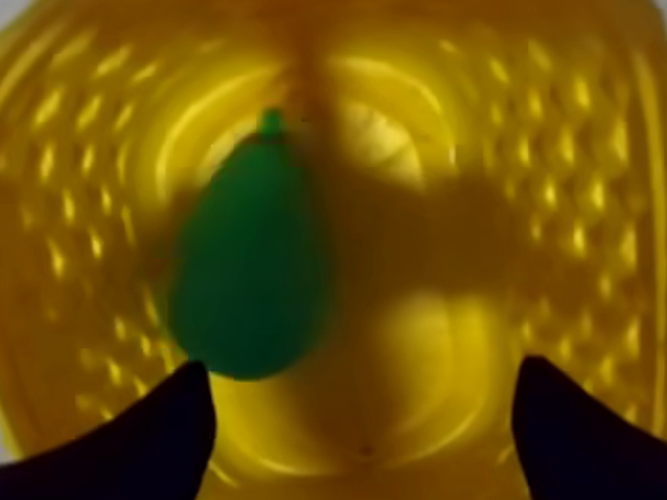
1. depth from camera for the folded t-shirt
The camera can't see the folded t-shirt from here.
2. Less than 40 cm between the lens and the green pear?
Yep.
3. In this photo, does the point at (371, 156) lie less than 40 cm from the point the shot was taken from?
Yep.
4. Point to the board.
I can't spot any board.
